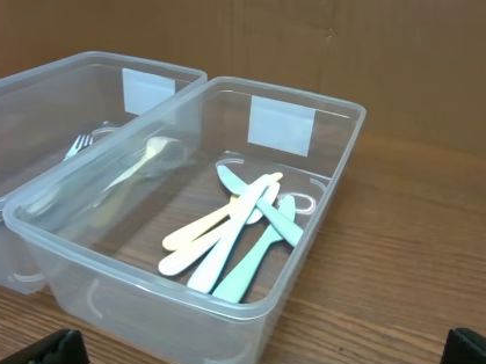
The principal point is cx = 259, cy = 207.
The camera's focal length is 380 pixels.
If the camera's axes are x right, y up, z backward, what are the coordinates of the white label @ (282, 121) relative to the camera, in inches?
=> (1.1, 4.2, -18.2)
